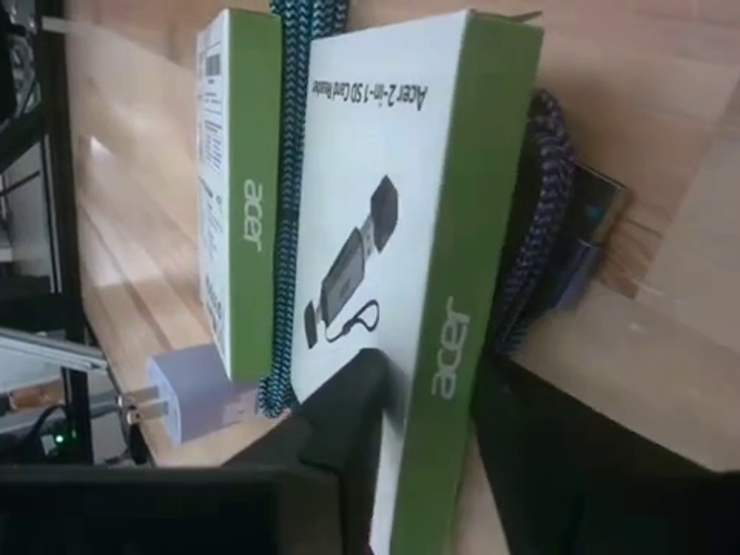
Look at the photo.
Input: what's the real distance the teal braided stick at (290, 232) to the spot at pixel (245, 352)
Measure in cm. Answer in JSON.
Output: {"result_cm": 4.6}
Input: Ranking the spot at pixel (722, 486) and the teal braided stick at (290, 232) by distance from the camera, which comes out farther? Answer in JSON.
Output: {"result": "teal braided stick at (290, 232)"}
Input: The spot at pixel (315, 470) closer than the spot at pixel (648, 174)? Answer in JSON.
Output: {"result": true}
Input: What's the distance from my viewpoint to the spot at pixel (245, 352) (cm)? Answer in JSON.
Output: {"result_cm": 17.9}
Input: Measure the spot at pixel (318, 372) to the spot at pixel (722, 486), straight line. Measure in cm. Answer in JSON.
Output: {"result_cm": 11.8}
